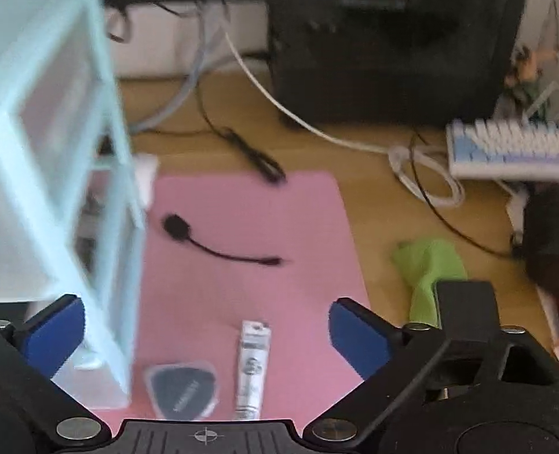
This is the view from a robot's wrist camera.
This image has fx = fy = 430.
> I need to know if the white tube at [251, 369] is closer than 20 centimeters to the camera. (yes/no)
No.
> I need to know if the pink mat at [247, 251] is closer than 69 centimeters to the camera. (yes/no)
Yes.
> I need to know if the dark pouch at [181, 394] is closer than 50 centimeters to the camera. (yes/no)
Yes.
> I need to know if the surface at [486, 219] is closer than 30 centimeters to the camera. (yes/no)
No.
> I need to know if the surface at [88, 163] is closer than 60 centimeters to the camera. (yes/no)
Yes.
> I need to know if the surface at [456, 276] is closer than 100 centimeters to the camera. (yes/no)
Yes.
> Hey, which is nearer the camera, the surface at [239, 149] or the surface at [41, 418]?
surface at [41, 418]
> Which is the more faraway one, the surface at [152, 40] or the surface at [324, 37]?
surface at [152, 40]
